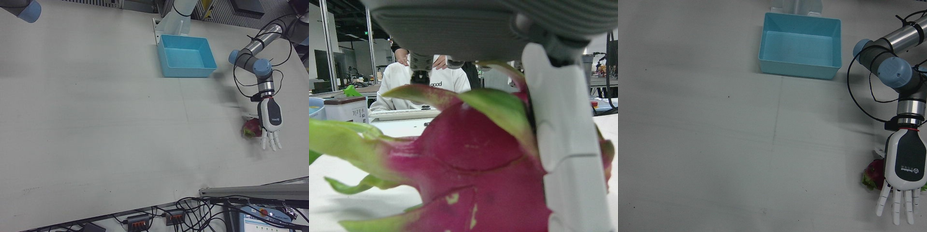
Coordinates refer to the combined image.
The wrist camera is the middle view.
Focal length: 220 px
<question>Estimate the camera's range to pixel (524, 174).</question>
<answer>10 cm, roughly.</answer>
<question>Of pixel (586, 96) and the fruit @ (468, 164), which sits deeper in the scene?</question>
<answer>the fruit @ (468, 164)</answer>
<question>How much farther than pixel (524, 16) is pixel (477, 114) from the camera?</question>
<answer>Pixel (477, 114) sits 3 cm further back.</answer>
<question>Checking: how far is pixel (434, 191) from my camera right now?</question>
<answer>Looks like 11 cm.</answer>
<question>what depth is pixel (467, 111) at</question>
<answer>That's 11 cm.</answer>
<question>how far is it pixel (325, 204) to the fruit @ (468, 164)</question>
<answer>The distance is about 17 cm.</answer>
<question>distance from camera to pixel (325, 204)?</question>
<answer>It's 20 cm away.</answer>
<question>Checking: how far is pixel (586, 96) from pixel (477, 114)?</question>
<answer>approx 5 cm</answer>
